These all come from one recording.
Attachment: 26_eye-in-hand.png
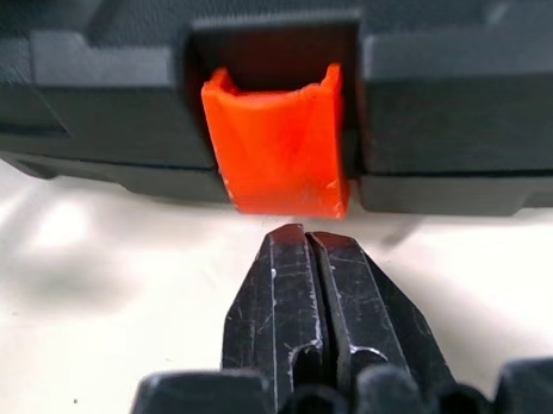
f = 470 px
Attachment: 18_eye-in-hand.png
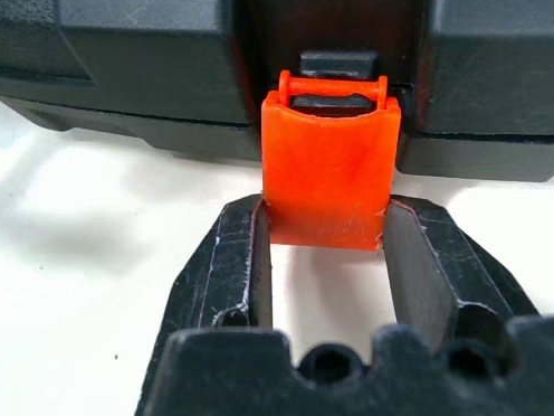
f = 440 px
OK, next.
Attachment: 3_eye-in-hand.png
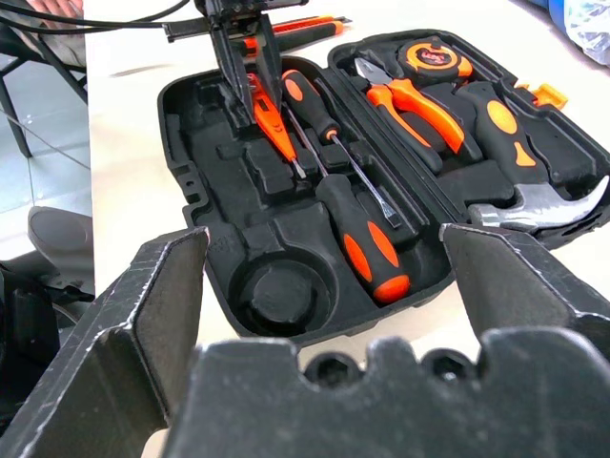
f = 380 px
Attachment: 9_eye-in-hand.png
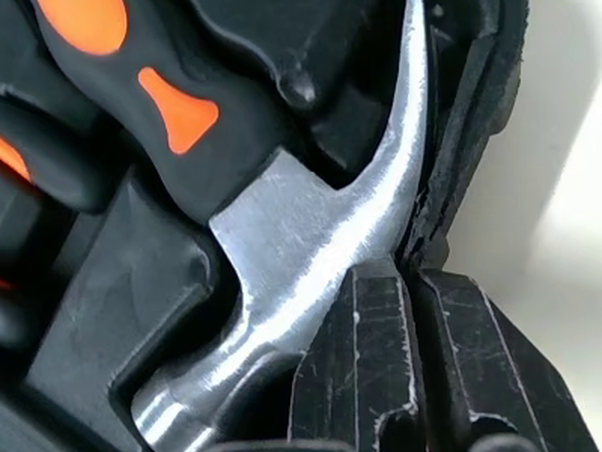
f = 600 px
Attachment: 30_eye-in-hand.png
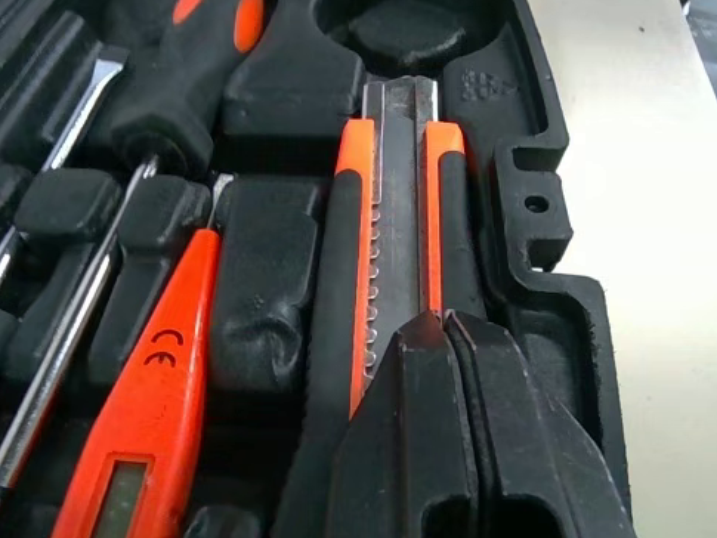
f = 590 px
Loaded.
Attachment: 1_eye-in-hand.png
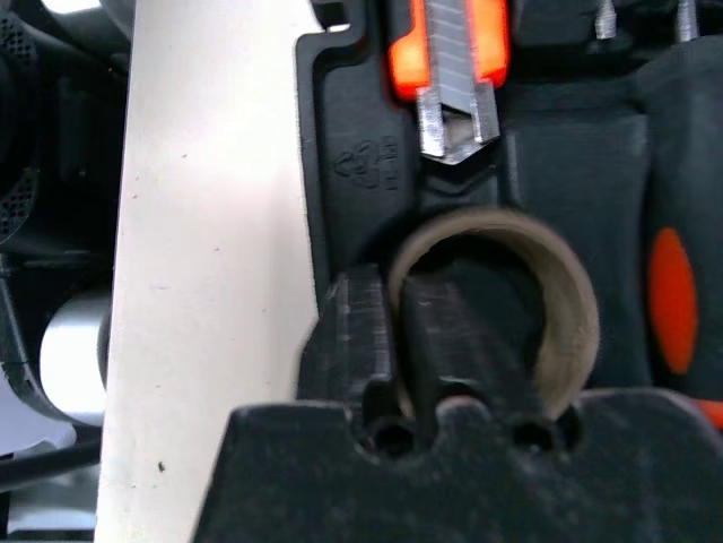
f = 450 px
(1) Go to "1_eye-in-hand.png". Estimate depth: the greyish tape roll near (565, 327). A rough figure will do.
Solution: 0.11 metres.
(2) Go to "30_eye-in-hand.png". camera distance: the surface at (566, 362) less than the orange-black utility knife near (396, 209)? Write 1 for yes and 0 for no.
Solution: 1
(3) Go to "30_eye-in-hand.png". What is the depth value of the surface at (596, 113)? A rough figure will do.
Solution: 0.16 metres.
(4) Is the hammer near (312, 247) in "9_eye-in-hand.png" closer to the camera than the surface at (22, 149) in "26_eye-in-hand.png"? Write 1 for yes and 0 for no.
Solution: 1
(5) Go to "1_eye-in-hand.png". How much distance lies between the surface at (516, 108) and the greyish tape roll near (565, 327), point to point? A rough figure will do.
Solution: 0.06 metres.
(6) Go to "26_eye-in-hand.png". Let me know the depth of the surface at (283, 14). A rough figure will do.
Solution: 0.09 metres.
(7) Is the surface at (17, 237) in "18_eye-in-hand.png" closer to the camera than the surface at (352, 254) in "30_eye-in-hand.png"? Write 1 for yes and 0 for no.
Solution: 0
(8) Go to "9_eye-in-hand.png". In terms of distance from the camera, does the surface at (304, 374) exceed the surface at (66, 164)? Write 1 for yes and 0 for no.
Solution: 0
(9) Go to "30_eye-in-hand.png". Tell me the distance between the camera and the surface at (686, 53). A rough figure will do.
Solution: 0.18 metres.
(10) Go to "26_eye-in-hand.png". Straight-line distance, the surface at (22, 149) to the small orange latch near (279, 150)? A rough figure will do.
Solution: 0.08 metres.
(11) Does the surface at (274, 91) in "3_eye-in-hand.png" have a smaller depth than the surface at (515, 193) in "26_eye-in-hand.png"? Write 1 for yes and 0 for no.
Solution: 0
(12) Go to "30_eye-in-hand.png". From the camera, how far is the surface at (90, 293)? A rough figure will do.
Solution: 0.11 metres.
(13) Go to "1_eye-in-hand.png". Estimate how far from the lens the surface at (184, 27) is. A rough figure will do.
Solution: 0.14 metres.
